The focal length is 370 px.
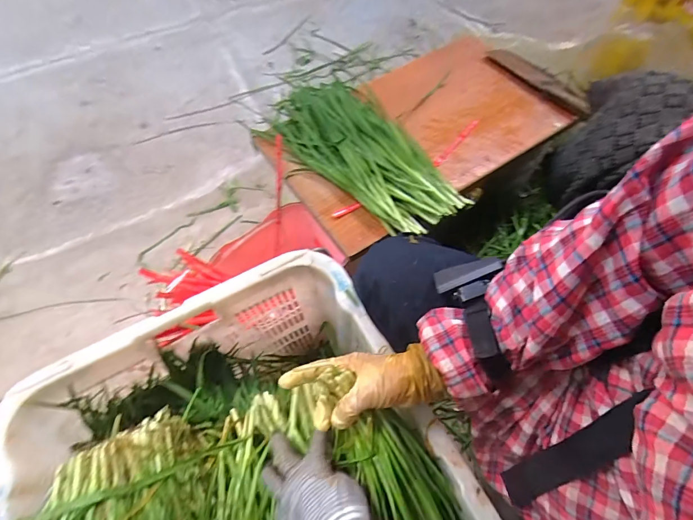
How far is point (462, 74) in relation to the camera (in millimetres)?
848

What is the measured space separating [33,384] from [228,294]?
0.846ft

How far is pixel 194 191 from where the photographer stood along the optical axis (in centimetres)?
117.6

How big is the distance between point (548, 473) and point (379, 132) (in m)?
0.587

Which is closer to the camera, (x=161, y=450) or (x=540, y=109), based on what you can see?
(x=161, y=450)

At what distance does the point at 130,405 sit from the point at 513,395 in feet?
1.746

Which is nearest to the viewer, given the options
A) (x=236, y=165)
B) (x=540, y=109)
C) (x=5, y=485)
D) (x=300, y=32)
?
(x=5, y=485)

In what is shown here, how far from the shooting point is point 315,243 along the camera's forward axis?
0.915 m

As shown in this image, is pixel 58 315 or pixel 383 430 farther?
pixel 58 315

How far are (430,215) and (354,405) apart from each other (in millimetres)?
366

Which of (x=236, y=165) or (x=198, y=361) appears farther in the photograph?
(x=236, y=165)

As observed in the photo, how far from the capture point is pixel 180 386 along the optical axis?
556 millimetres

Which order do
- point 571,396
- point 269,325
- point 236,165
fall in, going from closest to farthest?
point 571,396 < point 269,325 < point 236,165

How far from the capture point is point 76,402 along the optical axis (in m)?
0.511

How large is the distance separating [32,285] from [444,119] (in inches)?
44.96

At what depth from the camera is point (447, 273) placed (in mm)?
390

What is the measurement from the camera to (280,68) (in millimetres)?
1476

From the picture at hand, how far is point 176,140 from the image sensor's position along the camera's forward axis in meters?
1.275

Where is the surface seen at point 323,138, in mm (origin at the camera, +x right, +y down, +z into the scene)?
(-45, -235, 709)

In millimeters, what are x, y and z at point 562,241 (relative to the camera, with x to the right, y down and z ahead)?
(179, -16, 303)

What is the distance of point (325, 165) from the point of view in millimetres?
699

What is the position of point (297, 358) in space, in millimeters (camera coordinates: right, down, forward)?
(-100, 203, 752)

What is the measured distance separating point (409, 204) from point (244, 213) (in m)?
0.615
